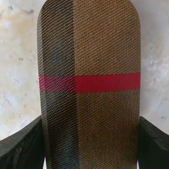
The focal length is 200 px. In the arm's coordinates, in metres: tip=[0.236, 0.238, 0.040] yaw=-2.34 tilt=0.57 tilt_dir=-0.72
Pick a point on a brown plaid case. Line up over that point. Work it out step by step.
Brown plaid case: at (88, 43)
Going straight down, the gripper lands at: (93, 119)
Gap right in the picture ≈ -0.003 m
Gap up in the picture ≈ 0.056 m
Picture right, in the arm's axes = (cos(yaw), sin(yaw)) = (cos(-2.34), sin(-2.34)) = (-0.696, -0.718)
Picture up, in the arm's axes = (-sin(yaw), cos(yaw)) = (0.718, -0.696)
Move = gap right × picture right + gap up × picture up = -0.003 × (-0.696, -0.718) + 0.056 × (0.718, -0.696) = (0.042, -0.037) m
Target = tip + move = (0.236, 0.238) + (0.042, -0.037) = (0.278, 0.201) m
Length of the move = √(0.042² + (-0.037)²) = 0.056 m
Lined up to begin with (within 0.02 m)? 0.056 ≥ 0.02, so no
